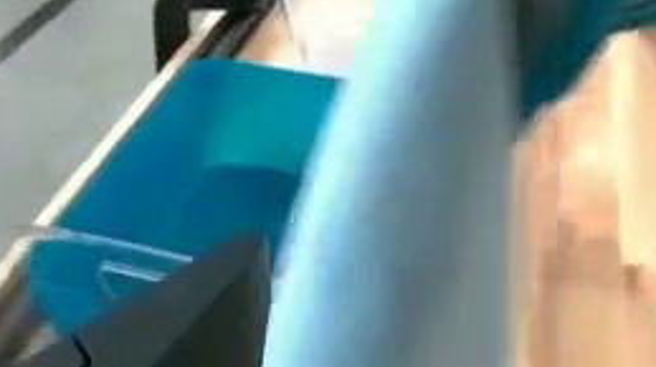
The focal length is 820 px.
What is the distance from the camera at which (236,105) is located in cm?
47.6

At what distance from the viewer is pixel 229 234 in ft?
1.483

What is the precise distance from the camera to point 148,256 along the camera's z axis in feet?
0.969

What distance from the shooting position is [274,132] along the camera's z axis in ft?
1.578

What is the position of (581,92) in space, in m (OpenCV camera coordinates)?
(0.183, -0.065, 0.575)

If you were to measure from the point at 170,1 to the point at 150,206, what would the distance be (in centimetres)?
23.2

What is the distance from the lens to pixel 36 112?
205.6 cm

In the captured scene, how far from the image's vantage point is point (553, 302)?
0.417 meters

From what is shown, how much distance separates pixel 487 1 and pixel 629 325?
34.4 cm

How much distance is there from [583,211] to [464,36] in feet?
1.297

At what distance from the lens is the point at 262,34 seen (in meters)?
0.616

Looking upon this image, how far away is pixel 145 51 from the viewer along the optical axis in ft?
7.478

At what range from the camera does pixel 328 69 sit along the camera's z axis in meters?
0.581

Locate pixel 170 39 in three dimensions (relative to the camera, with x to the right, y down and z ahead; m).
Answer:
(-0.117, -0.109, 0.623)

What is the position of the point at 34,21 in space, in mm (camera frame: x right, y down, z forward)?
(-837, -468, 2403)

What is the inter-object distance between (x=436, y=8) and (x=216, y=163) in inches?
15.77
